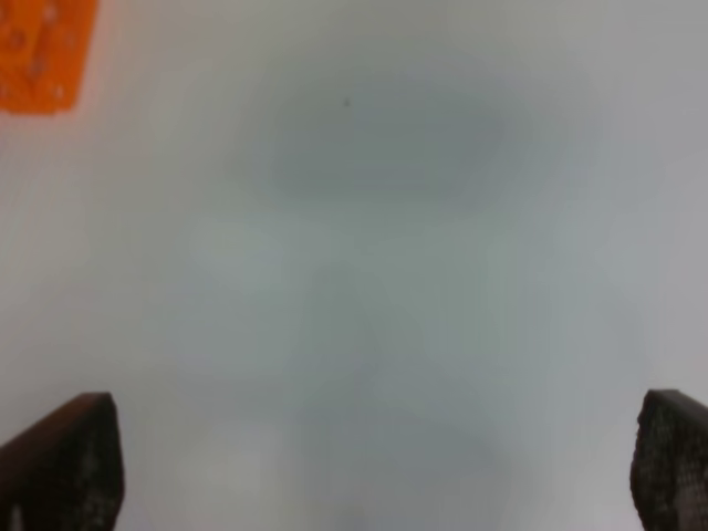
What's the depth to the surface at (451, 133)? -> about 14.4 inches
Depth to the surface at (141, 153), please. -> about 14.8 inches
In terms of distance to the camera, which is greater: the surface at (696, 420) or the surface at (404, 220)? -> the surface at (404, 220)
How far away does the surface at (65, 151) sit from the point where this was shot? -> about 15.0 inches
